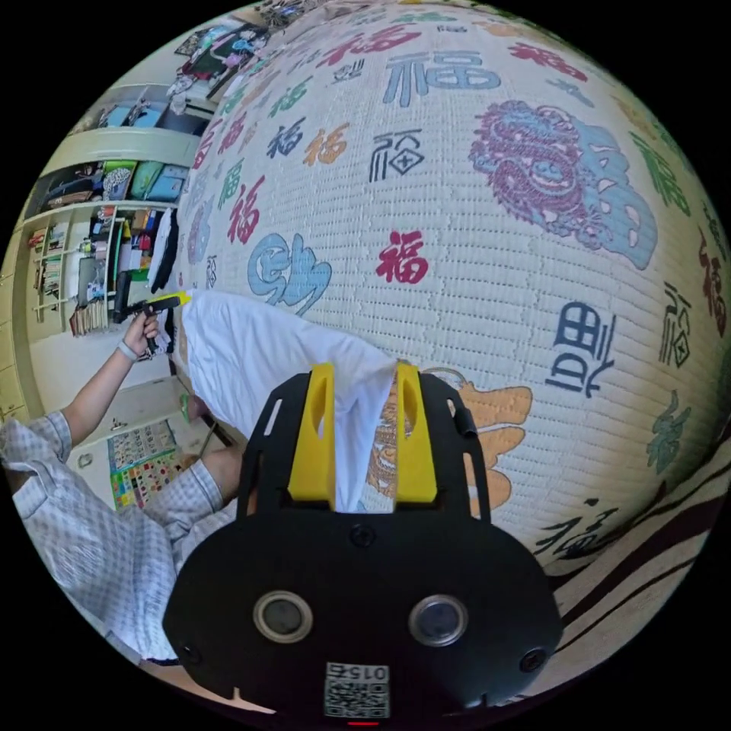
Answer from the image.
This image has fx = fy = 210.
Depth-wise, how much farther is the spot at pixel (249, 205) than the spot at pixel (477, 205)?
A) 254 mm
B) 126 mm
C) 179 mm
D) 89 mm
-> B)
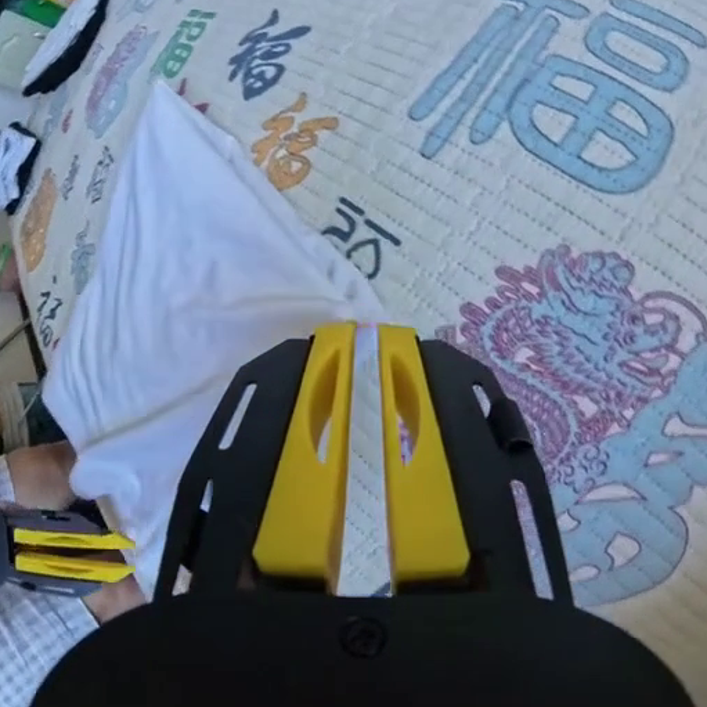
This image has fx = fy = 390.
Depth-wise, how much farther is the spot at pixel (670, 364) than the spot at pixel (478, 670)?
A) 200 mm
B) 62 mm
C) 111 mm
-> C)
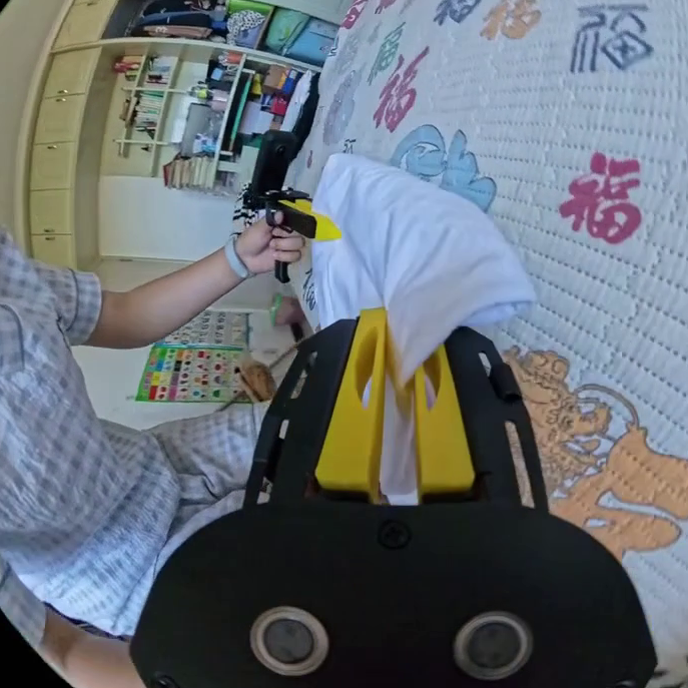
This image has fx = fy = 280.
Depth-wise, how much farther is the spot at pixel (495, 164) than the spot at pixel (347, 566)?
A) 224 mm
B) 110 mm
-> B)
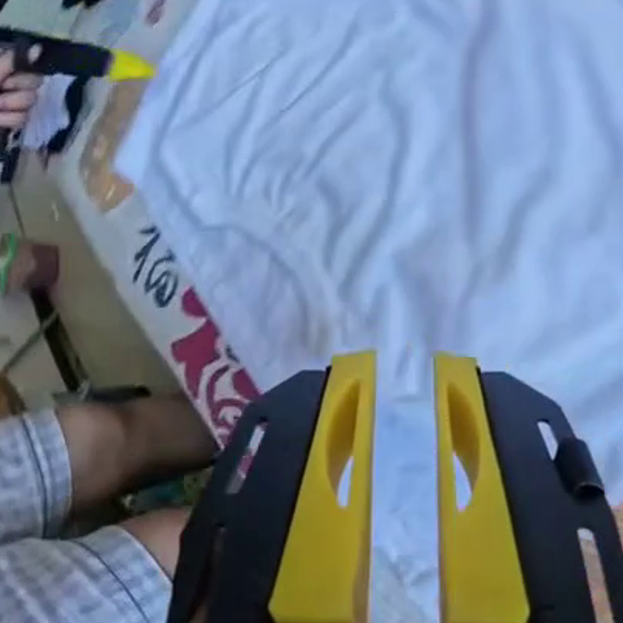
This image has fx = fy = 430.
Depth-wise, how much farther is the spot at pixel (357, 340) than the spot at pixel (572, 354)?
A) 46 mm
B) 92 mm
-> B)
